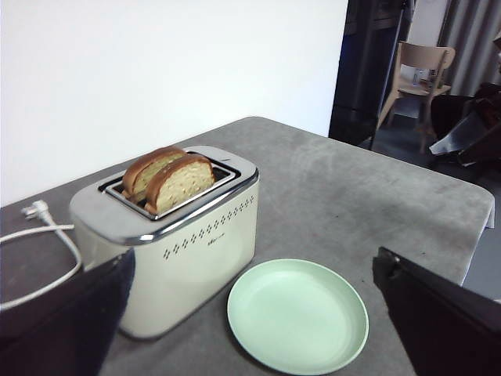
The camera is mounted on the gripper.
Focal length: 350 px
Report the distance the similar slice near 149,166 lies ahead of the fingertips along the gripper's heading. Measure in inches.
12.6in in the pointing direction.

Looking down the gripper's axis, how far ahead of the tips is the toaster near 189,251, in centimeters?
Approximately 27.3cm.

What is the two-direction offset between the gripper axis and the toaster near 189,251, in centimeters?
It's 8.4cm to the left and 15.7cm down.

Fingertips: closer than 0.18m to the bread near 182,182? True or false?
false

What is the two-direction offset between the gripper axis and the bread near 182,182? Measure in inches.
Shift 3.6in to the left and 3.0in down.

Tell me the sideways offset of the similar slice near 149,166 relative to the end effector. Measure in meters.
Best guess: 0.135m to the left.

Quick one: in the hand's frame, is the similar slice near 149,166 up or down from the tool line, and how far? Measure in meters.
Move the gripper 0.061m down.

